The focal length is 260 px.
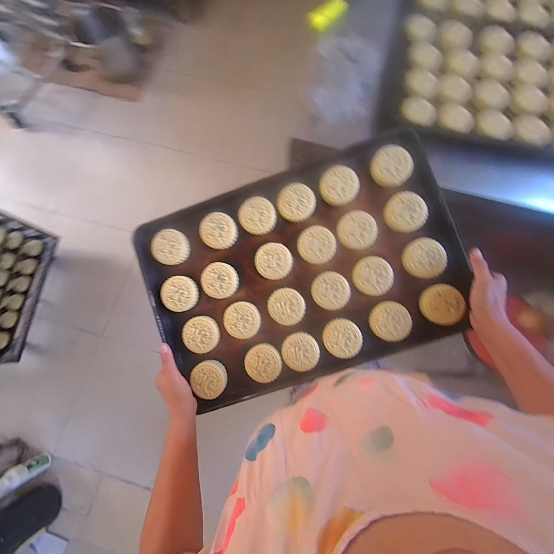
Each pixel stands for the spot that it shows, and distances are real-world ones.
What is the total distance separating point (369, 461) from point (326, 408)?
0.272ft

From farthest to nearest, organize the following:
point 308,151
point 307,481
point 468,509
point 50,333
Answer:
1. point 50,333
2. point 308,151
3. point 307,481
4. point 468,509

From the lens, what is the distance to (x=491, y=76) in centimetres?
66.0

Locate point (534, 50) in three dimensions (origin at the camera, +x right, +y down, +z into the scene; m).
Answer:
(0.667, -0.589, 0.671)

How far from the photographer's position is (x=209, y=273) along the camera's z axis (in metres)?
0.516

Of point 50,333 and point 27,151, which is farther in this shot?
point 27,151

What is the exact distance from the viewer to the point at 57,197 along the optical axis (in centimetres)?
167.9

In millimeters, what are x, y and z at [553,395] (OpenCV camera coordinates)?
(377, 162, 353)

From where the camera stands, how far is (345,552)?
0.178 meters

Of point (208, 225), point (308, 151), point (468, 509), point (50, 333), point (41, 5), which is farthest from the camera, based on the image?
point (41, 5)

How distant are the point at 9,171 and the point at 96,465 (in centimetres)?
182.6

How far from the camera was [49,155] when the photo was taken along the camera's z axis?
168.2 centimetres

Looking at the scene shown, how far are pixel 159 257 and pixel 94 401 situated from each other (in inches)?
50.83

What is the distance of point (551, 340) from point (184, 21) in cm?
290.5

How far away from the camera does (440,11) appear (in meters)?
0.730

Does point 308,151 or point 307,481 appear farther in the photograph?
point 308,151

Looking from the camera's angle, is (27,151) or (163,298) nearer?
(163,298)

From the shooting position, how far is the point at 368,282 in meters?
0.492

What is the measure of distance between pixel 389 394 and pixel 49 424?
1.734 metres

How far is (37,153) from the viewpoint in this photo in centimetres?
167.3

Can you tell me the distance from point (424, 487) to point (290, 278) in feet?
1.233

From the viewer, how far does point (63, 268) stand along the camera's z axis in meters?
1.403

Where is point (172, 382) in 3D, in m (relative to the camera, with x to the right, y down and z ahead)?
(-0.184, 0.185, 0.455)
